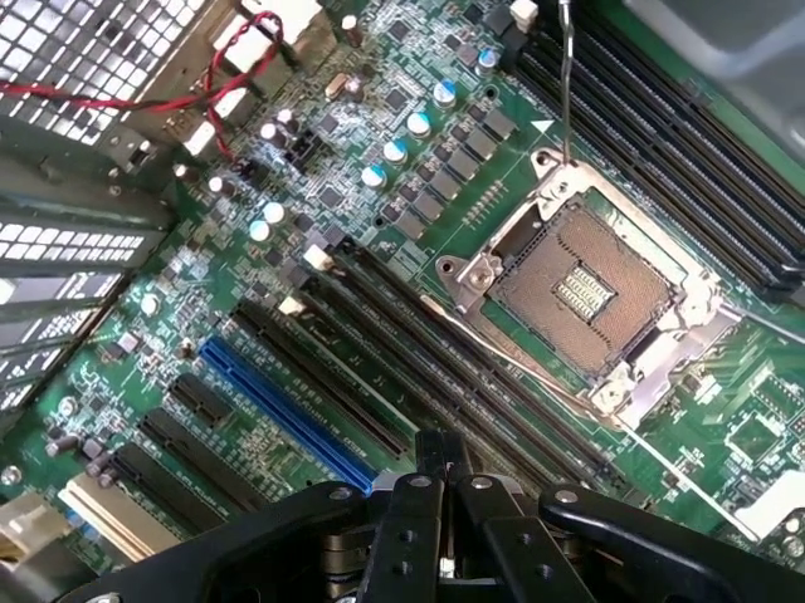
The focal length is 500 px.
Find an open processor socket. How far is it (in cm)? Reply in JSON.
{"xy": [586, 289], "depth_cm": 19.6}
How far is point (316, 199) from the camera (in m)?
0.200
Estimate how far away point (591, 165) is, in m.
0.193
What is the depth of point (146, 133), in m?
0.178
